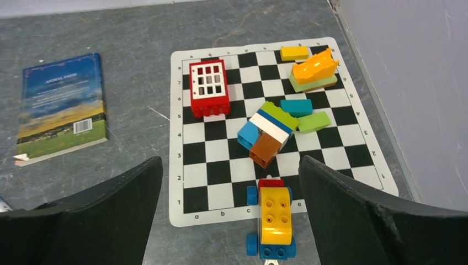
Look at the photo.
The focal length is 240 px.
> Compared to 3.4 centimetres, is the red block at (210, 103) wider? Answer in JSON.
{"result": true}
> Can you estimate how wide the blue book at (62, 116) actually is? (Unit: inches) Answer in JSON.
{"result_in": 6}
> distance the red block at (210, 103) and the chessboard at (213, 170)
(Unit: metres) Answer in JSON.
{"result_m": 0.11}
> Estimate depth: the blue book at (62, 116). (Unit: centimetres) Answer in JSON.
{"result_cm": 42}
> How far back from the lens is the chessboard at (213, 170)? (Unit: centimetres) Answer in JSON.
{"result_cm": 37}
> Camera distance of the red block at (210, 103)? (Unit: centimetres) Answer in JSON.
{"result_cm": 39}
